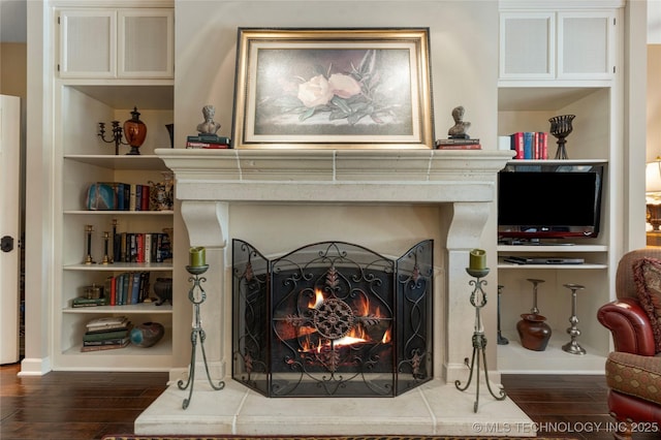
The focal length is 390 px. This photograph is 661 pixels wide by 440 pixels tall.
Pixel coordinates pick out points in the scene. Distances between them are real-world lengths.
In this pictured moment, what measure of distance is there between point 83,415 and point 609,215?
3.46m

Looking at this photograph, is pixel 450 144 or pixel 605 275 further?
pixel 605 275

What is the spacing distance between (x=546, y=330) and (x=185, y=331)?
2.43 meters

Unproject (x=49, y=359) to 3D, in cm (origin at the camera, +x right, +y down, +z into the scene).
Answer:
(-191, 95, 263)

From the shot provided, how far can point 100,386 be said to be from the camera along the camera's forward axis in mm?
2422

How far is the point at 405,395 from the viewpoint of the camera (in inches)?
81.1

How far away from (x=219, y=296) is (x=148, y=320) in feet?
4.21

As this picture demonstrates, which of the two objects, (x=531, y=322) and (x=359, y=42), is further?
(x=531, y=322)

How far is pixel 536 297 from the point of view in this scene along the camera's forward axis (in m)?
3.01

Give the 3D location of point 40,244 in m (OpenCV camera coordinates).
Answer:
(-1.94, 0.16, 2.60)

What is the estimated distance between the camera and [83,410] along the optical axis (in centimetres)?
213

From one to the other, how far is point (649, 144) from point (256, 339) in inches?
146

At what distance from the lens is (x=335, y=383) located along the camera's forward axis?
2.14 meters

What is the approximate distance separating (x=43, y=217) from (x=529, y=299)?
12.0 ft

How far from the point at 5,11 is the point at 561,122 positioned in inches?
162

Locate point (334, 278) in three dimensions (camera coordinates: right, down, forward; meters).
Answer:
(0.02, 0.32, 2.15)

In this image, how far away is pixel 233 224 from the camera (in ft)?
7.63

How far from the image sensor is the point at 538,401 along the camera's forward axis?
226 cm

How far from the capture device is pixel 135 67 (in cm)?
261

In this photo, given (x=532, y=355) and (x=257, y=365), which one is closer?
(x=257, y=365)

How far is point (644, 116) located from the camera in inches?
102
